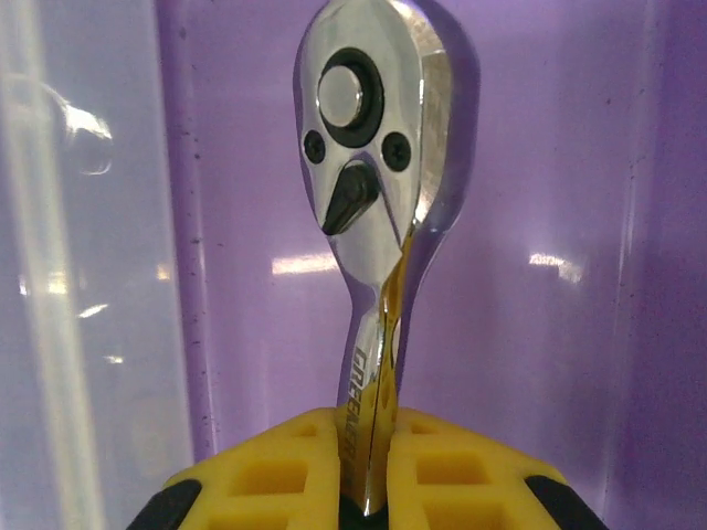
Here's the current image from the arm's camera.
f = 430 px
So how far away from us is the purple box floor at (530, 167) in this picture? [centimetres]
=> ~12.1 cm
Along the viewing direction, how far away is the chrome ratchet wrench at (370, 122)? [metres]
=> ~0.074 m
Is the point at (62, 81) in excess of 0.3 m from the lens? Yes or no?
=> No
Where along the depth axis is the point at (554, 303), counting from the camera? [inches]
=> ~5.0 in
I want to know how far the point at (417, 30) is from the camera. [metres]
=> ~0.068 m
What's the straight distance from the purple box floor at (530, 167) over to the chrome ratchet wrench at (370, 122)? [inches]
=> ~2.6 in
